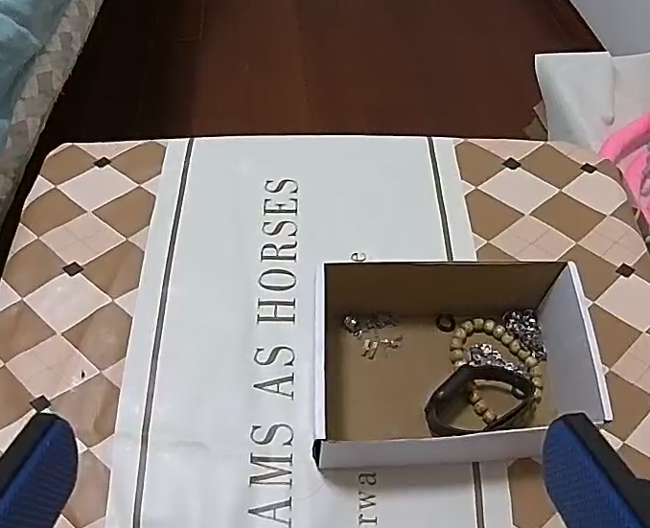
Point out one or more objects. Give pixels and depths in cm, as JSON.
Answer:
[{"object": "box", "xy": [455, 447], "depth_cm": 33.2}]

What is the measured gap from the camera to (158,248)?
0.465m

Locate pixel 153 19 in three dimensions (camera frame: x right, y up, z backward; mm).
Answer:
(-452, 648, -1418)

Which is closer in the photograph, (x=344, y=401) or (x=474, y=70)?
(x=344, y=401)

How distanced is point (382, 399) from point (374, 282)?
0.082 meters

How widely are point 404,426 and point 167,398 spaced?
16.5cm

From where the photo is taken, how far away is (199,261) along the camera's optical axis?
18.11 inches

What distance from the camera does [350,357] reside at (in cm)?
41.7

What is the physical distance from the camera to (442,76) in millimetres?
1304

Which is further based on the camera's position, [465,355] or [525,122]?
[525,122]

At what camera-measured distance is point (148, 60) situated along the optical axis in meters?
1.311

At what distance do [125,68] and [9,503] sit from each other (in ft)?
4.548

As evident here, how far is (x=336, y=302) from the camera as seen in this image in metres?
0.416

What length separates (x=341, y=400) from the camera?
0.399 m

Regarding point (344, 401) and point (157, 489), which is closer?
point (157, 489)

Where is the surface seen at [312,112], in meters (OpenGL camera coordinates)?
(-0.026, 0.321, -1.218)

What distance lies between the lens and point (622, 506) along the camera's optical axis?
0.075m

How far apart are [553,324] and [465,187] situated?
0.161m
